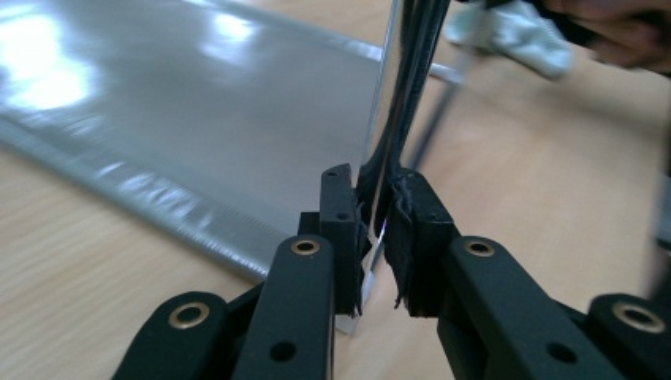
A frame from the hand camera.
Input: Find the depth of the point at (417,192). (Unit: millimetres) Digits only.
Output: 88
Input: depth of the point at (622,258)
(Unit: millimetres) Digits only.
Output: 194
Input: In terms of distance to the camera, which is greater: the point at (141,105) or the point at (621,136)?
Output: point at (621,136)
